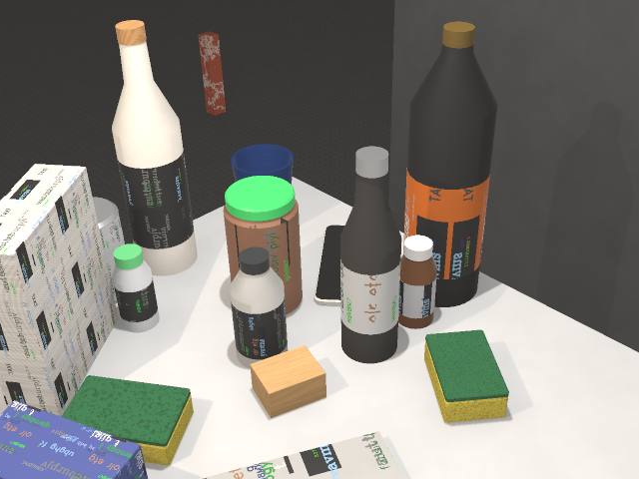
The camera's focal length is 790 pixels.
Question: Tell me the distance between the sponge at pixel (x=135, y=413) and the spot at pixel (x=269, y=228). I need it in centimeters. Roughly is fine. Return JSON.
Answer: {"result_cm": 23}

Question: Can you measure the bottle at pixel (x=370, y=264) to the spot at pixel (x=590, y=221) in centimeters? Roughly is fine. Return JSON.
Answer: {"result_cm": 48}

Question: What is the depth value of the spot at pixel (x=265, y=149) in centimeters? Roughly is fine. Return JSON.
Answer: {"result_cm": 102}

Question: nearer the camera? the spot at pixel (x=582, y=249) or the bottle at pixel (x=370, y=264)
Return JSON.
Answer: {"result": "bottle at pixel (x=370, y=264)"}

